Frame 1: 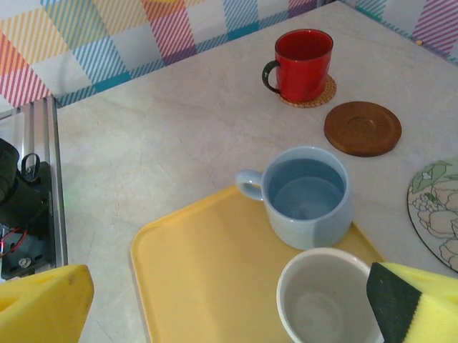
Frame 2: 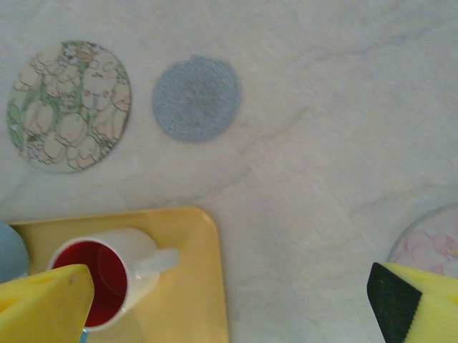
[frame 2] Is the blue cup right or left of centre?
Left.
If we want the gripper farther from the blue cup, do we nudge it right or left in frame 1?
Left.
